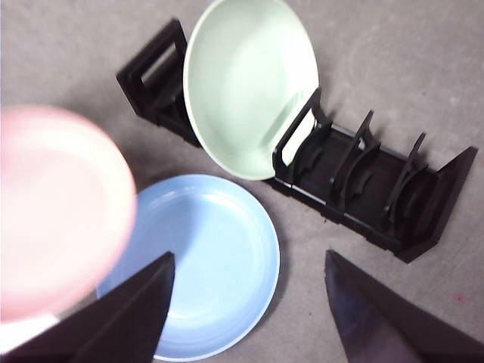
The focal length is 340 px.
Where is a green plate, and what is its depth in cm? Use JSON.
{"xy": [249, 84], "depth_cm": 39.9}
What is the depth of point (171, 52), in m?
0.487
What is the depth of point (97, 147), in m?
0.359
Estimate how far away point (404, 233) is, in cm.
37.8
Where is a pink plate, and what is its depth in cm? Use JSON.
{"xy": [60, 204], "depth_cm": 34.4}
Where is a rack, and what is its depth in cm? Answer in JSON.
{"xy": [378, 197], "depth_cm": 41.0}
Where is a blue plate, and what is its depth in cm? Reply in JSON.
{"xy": [205, 257], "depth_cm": 39.0}
